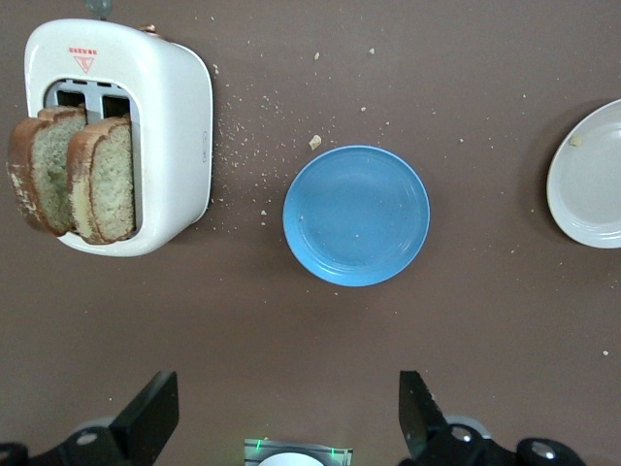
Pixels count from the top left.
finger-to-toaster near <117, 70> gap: 31.0 cm
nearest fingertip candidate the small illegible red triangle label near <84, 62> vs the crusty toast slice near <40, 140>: the crusty toast slice
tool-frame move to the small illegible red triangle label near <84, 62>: left 19.0 cm / up 20.0 cm / forward 17.9 cm
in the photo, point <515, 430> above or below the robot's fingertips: below
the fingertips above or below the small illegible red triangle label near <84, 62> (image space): below
